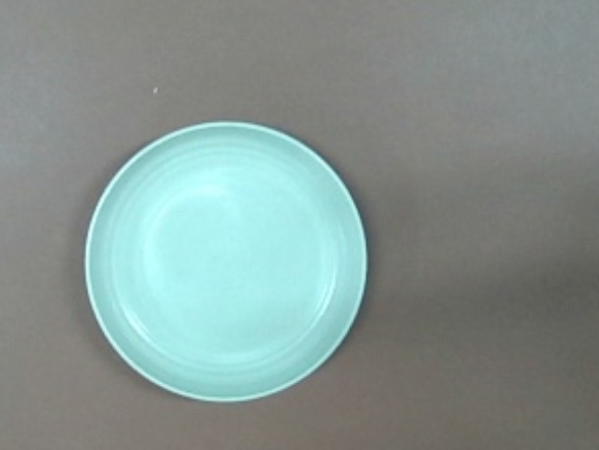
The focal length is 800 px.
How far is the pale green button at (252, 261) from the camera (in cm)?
53.5
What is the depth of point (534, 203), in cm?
53.3
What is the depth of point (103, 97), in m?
0.531
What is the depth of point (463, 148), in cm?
53.0
